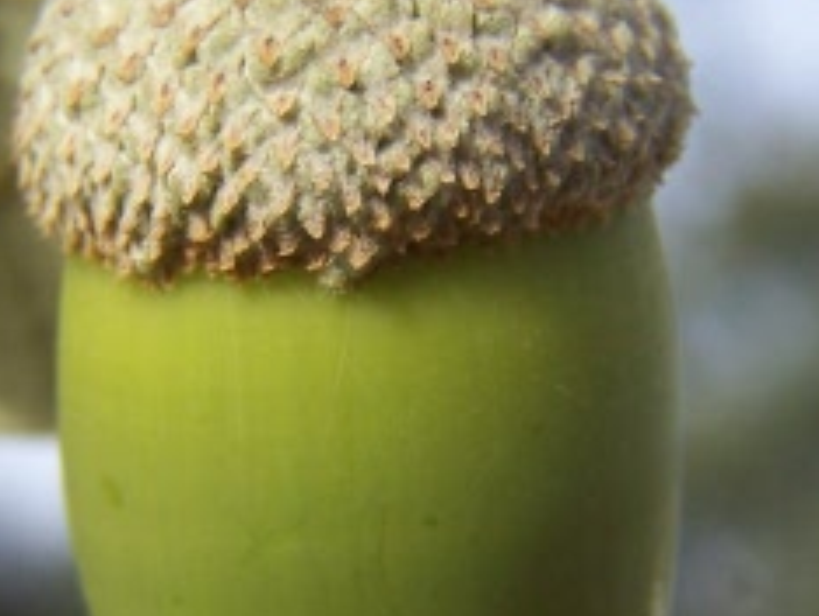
Give me the range from the camera to the scaly acorn cap. Give it in inches.
Answer: Approximately 3.1 inches.
Give the depth of the acorn @ (376, 456) relative to the camera. Give it in inches.
Answer: Approximately 3.2 inches.
Compute the depth of the point at (512, 187) in camera coordinates. Give it in inches.
Answer: Approximately 3.1 inches.
Depth reading at the point at (456, 554) in inches?
Answer: Approximately 3.2 inches.
Tell me the distance between the camera and the point at (267, 299). Give it in inches.
Answer: Approximately 3.2 inches.
Looking at this photo, what's the depth of the point at (449, 351) in inches?
Answer: Approximately 3.2 inches.
